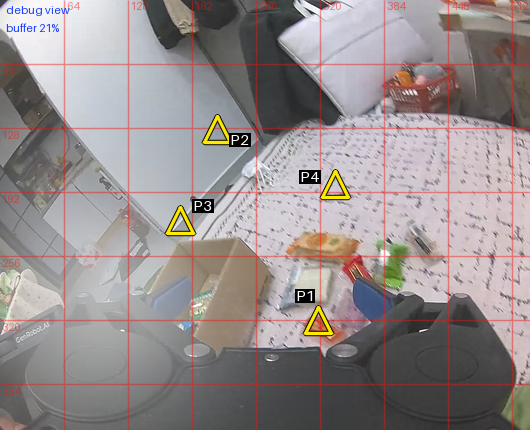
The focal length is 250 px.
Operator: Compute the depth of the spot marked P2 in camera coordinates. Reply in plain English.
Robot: About 156.6 centimetres.
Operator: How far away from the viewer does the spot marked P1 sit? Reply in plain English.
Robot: Looks like 28.1 centimetres.
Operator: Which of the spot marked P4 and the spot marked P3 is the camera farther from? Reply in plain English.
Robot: It would be the spot marked P3.
